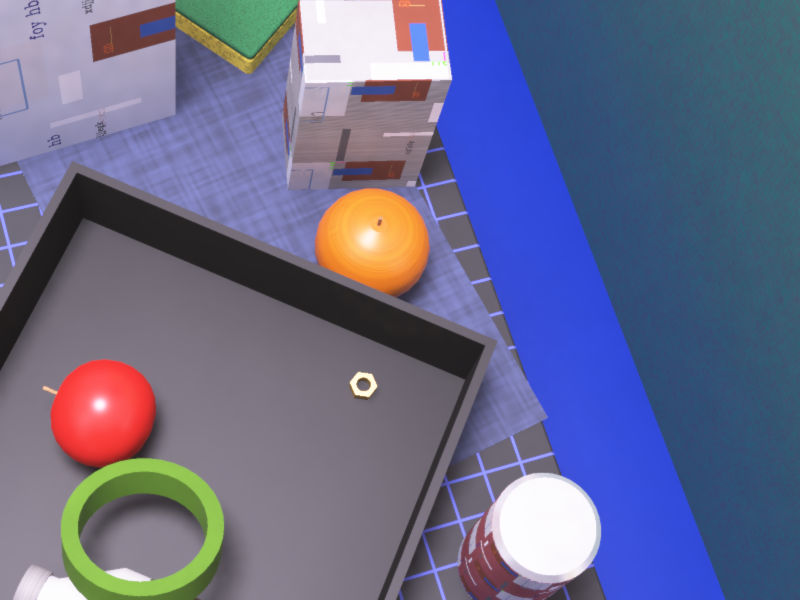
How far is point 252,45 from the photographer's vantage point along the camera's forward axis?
3.465 ft

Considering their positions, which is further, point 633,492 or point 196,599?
point 633,492

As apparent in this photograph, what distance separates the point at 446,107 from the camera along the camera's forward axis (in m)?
1.80

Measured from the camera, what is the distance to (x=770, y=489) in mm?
1457

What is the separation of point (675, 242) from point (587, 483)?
0.999 feet

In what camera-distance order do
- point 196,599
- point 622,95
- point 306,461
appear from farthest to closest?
point 622,95
point 306,461
point 196,599

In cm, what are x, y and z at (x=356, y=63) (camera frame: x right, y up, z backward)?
(-2.7, 14.7, -91.4)

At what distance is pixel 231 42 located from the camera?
41.51 inches

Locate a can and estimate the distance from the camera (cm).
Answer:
(530, 540), 85.6 cm

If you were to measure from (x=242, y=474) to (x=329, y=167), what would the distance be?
22.1cm

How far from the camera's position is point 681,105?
144.1 cm

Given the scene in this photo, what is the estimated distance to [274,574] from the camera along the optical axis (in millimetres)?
946

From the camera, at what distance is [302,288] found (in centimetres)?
97.9

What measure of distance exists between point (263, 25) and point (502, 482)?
37.1cm

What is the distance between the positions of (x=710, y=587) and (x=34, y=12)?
1066 millimetres

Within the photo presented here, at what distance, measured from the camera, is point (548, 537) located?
859 millimetres

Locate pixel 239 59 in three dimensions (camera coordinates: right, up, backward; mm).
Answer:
(-117, 175, -1065)

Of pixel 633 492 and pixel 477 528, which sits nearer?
pixel 477 528
